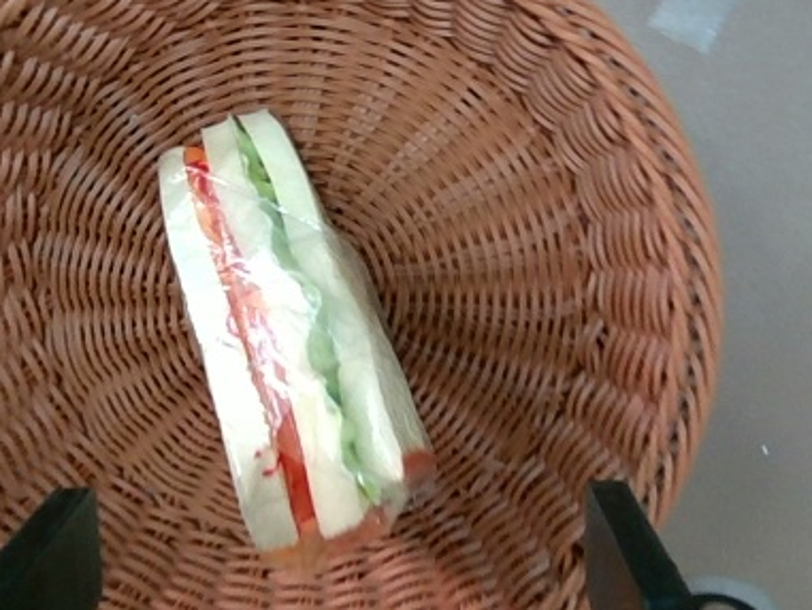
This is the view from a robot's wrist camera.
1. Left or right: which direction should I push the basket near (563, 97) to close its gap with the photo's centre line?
left
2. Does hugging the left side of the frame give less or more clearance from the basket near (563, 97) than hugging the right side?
more
